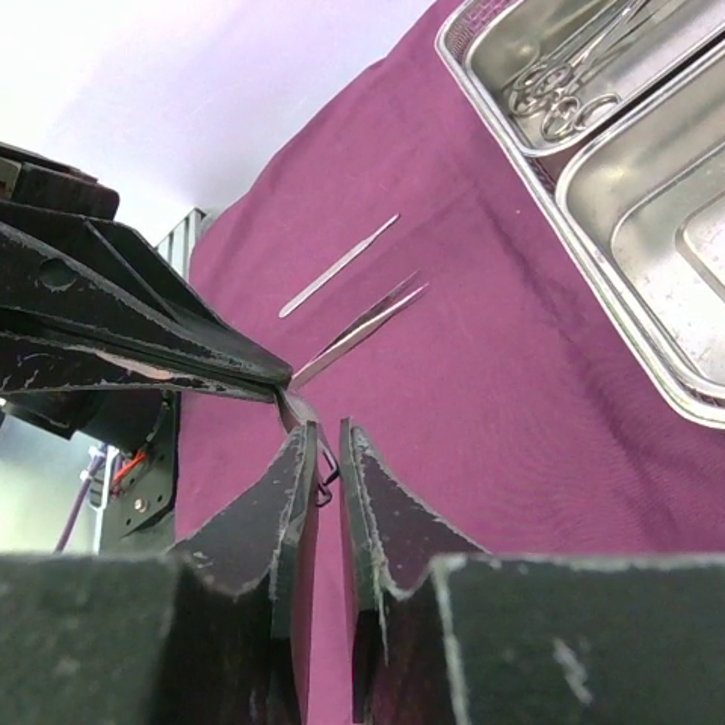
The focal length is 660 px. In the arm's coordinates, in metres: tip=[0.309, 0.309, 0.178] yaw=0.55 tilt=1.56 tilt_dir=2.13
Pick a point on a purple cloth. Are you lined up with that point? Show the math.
Purple cloth: at (496, 391)
Where the gripper would land if lowered straight down: (606, 615)
Offset right in the picture ≈ -0.028 m
Offset up in the picture ≈ 0.120 m
Picture right, in the arm's axes = (cos(yaw), sin(yaw)) = (cos(0.55), sin(0.55)) = (0.853, 0.523)
Picture up, in the arm's axes = (-sin(yaw), cos(yaw)) = (-0.523, 0.853)
Move = offset right × picture right + offset up × picture up = -0.028 × (0.853, 0.523) + 0.120 × (-0.523, 0.853) = (-0.087, 0.088) m
Target = tip + move = (0.309, 0.309) + (-0.087, 0.088) = (0.222, 0.397) m
Distance to move = √((-0.087)² + 0.088²) = 0.124 m
Lined up (within 0.02 m)? 0.124 ≥ 0.02, so no
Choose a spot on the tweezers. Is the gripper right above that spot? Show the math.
Tweezers: at (388, 305)
Where the gripper would land if lowered straight down: (606, 615)
Offset right in the picture ≈ -0.091 m
Offset up in the picture ≈ 0.221 m
Picture right, in the arm's axes = (cos(yaw), sin(yaw)) = (cos(0.55), sin(0.55)) = (0.853, 0.523)
Picture up, in the arm's axes = (-sin(yaw), cos(yaw)) = (-0.523, 0.853)
Move = offset right × picture right + offset up × picture up = -0.091 × (0.853, 0.523) + 0.221 × (-0.523, 0.853) = (-0.193, 0.141) m
Target = tip + move = (0.309, 0.309) + (-0.193, 0.141) = (0.116, 0.450) m
Distance to move = √((-0.193)² + 0.141²) = 0.239 m
Lined up (within 0.02 m)? 0.239 ≥ 0.02, so no
